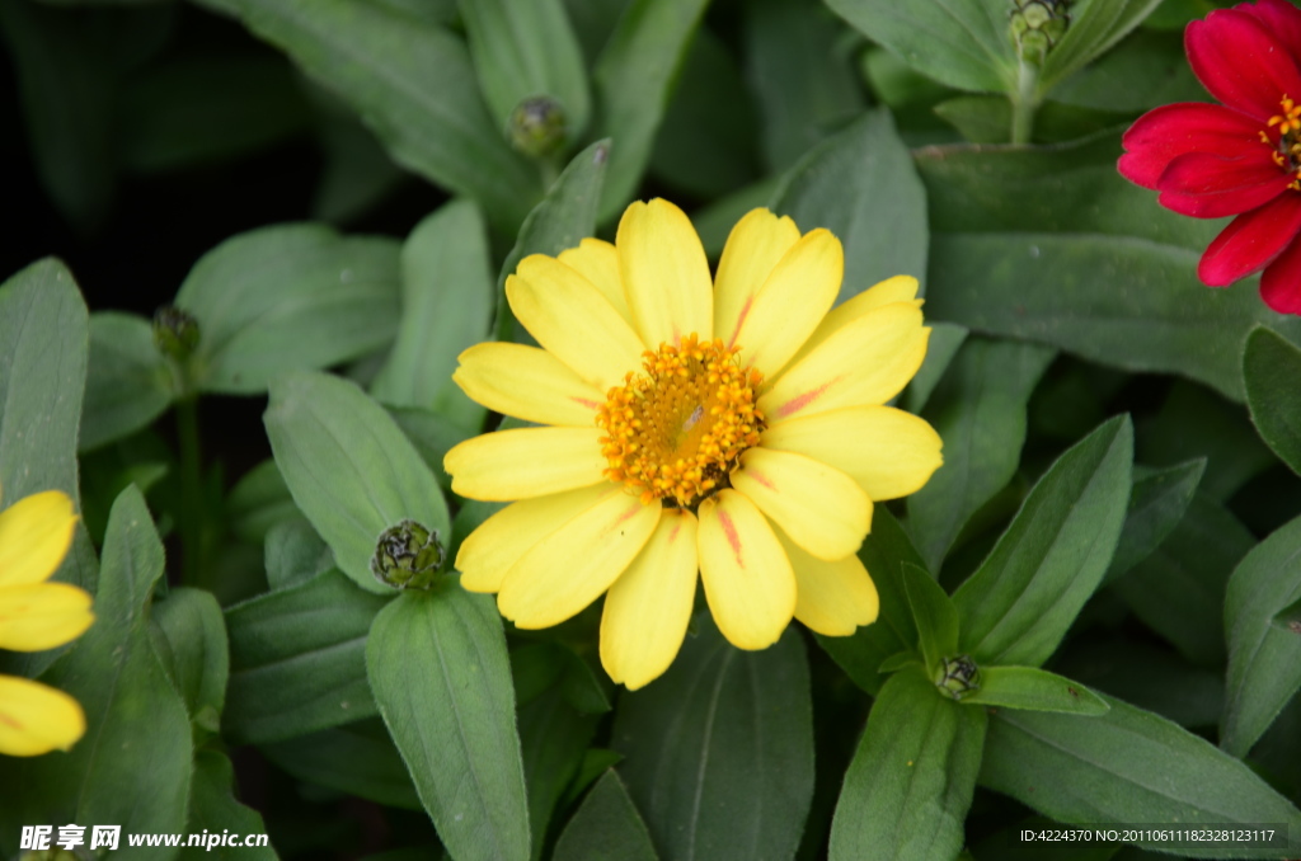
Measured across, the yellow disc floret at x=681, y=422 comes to 2 centimetres.
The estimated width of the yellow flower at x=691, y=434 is 5 centimetres.
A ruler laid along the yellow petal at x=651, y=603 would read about 2 centimetres.
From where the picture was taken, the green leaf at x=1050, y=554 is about 20 centimetres away.
